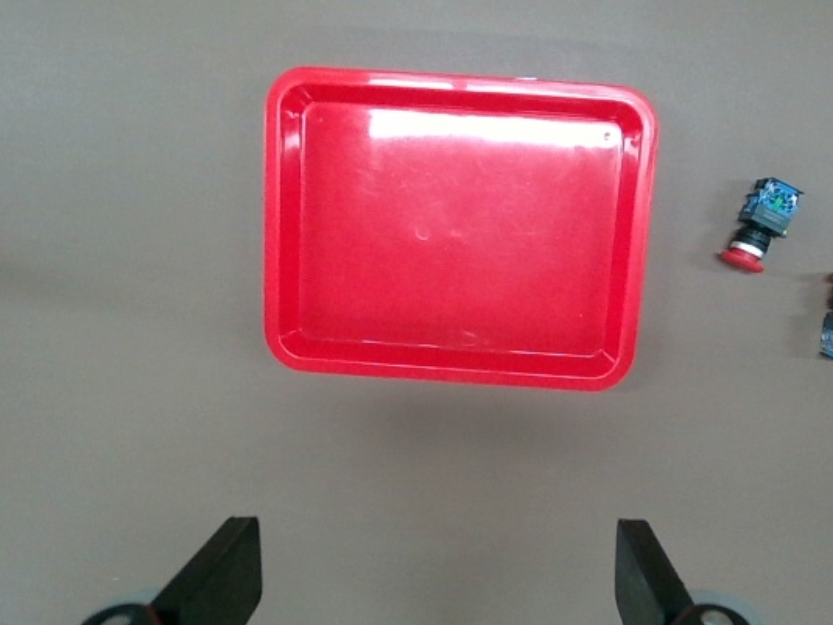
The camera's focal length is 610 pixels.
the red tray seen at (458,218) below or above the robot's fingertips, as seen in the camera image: above
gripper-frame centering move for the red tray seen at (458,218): left 0.008 m; up 0.105 m
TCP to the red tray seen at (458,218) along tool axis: 0.392 m
